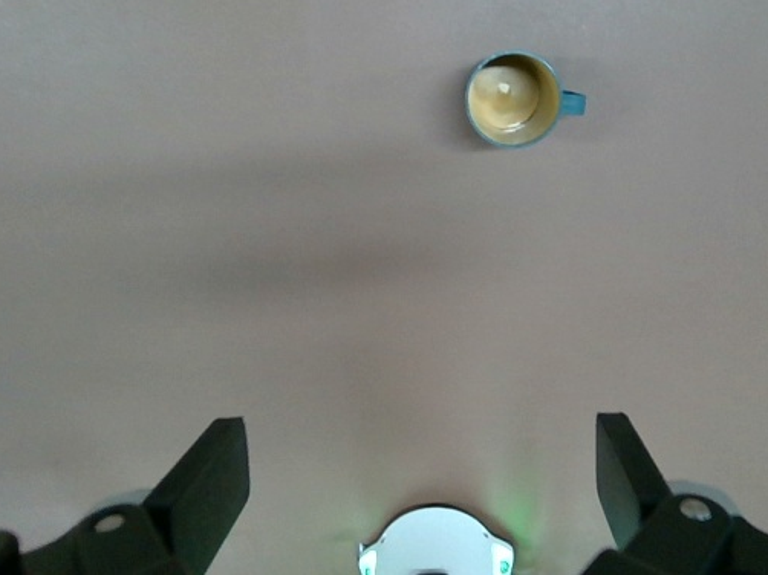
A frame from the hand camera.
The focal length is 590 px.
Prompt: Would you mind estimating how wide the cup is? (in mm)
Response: Something like 92 mm.

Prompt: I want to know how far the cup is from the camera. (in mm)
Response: I'd estimate 572 mm.

